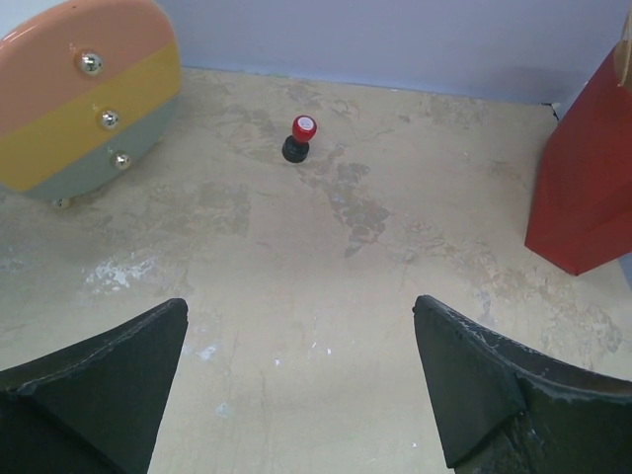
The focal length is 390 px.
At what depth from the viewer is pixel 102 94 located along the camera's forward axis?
378 millimetres

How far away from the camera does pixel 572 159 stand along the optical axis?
64.6 cm

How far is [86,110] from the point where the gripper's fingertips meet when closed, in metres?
0.354

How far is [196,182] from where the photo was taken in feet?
1.806

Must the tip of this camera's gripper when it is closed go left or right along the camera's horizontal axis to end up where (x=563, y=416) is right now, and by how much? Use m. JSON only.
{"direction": "right", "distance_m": 0.047}

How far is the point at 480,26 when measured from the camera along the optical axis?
659mm

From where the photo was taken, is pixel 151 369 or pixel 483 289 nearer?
pixel 151 369

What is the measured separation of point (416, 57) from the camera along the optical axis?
2.300ft

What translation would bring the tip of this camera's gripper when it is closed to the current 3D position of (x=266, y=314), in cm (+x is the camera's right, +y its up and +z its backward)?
(-6.5, -7.3, -36.2)

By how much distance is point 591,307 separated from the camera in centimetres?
68.3

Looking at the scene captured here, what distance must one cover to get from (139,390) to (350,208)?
1.711 feet

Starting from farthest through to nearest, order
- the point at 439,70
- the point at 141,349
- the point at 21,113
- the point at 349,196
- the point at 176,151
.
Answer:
the point at 439,70 > the point at 349,196 > the point at 176,151 > the point at 21,113 > the point at 141,349

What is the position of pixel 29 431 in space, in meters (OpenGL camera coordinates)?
(-0.051, -0.033, -0.067)

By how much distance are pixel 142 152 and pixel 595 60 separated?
0.893 meters

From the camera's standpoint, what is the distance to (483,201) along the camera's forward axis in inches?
27.63

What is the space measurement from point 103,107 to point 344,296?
0.373 m

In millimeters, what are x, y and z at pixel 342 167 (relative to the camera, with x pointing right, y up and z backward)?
(35, 121, -637)

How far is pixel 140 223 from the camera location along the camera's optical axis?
1.657 ft

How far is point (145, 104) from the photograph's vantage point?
0.443 meters

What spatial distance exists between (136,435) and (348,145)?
0.602m

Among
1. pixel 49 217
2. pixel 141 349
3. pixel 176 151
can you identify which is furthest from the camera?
pixel 176 151

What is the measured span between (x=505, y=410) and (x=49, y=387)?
0.090 meters

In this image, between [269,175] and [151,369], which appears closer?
[151,369]

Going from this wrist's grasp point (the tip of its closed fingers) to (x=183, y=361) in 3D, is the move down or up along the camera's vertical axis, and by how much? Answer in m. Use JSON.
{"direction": "down", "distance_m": 0.121}

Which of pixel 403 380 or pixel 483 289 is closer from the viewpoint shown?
pixel 403 380

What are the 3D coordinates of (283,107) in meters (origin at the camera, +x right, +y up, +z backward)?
(-0.063, 0.226, -0.649)

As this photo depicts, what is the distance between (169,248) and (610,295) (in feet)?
2.540
